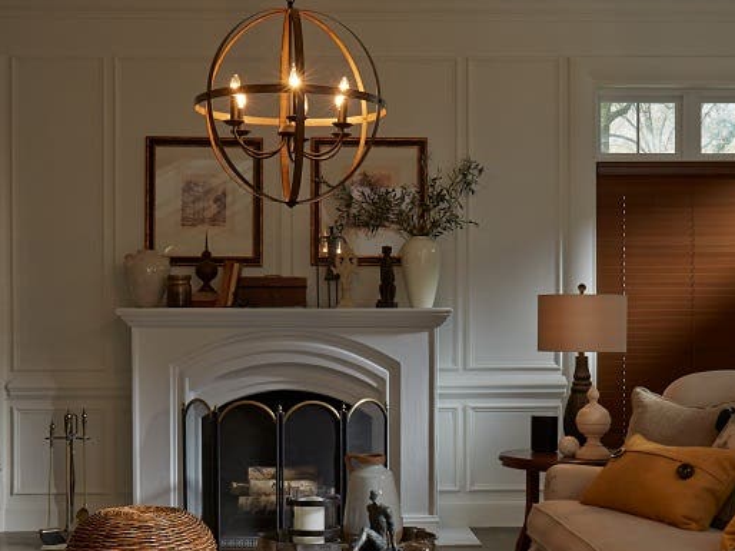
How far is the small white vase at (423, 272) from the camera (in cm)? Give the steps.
Opposite edges: (420, 236), (420, 308)
True span ≈ 37.4 cm
Span in pixels = 308 - 236 = 72 px
Focal length ≈ 1310 px
Distance from the camera = focal length · true span / span in pixels = 1310 · 37.4 / 72 = 680.5 cm
